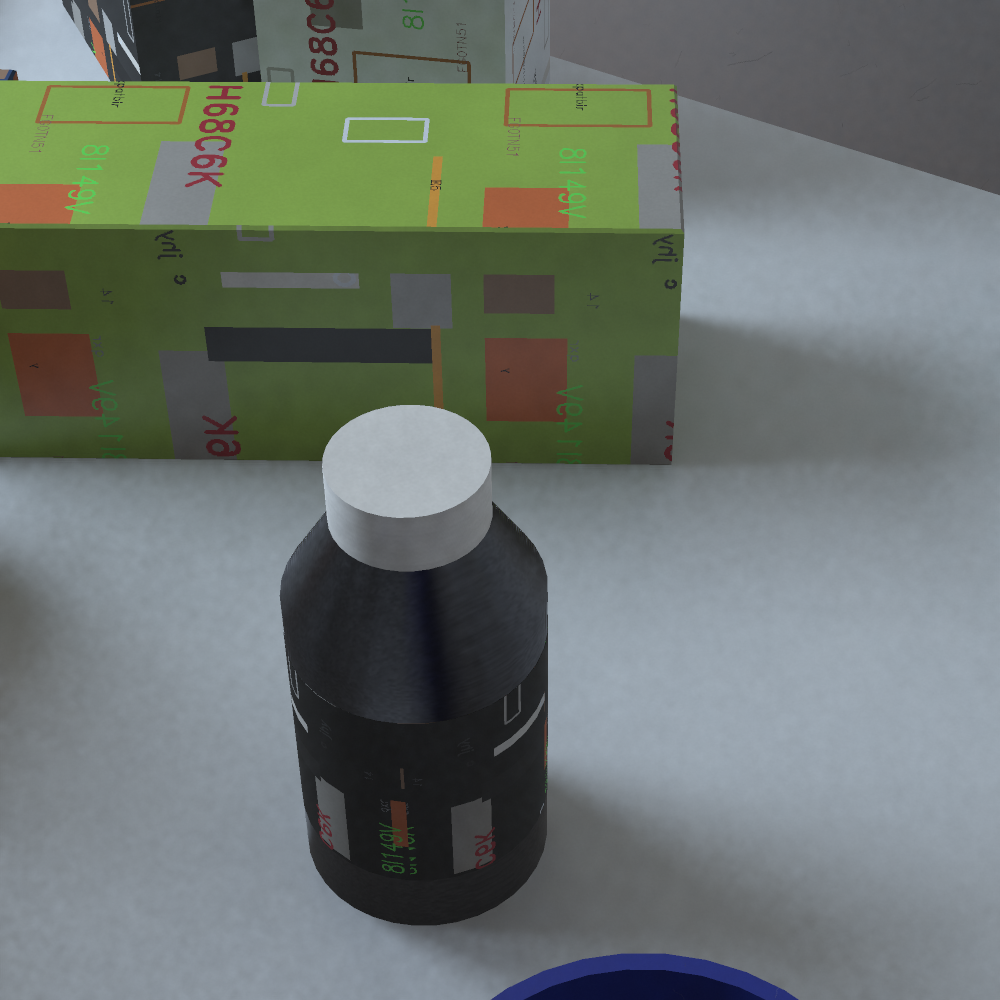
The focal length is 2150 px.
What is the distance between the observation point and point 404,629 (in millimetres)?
382

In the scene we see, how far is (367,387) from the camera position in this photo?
0.519 metres

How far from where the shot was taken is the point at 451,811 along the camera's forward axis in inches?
16.14

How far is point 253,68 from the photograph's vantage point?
63.8 cm

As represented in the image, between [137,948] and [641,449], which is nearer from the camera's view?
[137,948]

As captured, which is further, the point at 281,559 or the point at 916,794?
the point at 281,559

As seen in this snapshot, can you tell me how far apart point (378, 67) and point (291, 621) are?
0.238 meters

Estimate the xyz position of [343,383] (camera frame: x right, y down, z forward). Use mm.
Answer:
(-38, -28, 518)

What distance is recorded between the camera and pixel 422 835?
41.4 cm

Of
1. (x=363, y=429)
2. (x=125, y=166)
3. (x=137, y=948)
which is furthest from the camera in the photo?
(x=125, y=166)

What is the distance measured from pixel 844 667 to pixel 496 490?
9.8 cm

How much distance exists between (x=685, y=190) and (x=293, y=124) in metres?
0.145

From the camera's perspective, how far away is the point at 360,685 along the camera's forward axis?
1.270 feet

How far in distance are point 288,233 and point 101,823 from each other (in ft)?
0.453

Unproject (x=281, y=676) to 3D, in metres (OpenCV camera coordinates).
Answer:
(-0.049, 0.040, 0.484)

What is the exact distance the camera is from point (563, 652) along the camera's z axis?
0.488 metres

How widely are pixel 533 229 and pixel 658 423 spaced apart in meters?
0.065

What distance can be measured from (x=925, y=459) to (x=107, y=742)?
0.693 ft

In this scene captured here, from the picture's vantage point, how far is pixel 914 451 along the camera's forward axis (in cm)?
53.6

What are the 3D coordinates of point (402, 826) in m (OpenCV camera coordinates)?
(-0.019, 0.062, 0.412)

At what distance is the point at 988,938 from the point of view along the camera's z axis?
430 millimetres

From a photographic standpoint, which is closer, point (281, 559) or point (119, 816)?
point (119, 816)

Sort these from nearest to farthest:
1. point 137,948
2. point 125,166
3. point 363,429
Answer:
point 363,429, point 137,948, point 125,166
